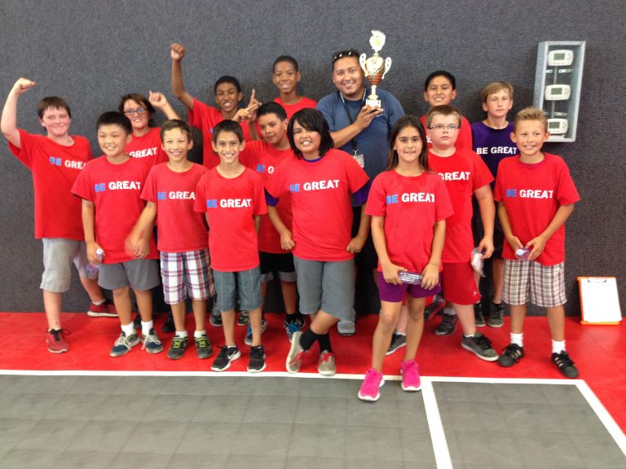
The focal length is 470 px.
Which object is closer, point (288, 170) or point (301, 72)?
point (288, 170)

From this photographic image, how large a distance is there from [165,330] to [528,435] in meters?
2.27

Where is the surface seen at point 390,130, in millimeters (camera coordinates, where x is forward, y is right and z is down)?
(2713, 448, -604)

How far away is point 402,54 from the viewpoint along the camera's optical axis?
3.09m

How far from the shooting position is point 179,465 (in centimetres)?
188

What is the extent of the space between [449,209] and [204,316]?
5.23ft

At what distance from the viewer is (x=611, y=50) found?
9.72 ft

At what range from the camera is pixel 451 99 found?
9.74 feet

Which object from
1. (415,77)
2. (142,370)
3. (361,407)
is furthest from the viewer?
(415,77)

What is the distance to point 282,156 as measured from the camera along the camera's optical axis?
8.99 ft

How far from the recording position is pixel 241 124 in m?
2.96

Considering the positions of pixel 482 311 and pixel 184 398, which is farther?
pixel 482 311

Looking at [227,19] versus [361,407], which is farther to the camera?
[227,19]

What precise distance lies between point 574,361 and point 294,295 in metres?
1.69

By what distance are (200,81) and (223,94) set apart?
0.34 metres

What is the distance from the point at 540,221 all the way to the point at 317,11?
193cm

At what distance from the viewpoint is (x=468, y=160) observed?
8.19 feet

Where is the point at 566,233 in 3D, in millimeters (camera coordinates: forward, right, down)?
(3201, 1736, -8)

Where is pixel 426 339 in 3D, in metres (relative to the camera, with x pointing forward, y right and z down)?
(2.95, 0.72, 0.67)

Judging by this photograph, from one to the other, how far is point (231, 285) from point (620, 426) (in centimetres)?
197

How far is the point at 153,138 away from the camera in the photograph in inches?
119

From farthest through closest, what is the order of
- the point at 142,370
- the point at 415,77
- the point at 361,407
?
the point at 415,77 → the point at 142,370 → the point at 361,407

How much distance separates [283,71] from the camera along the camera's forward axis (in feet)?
9.56
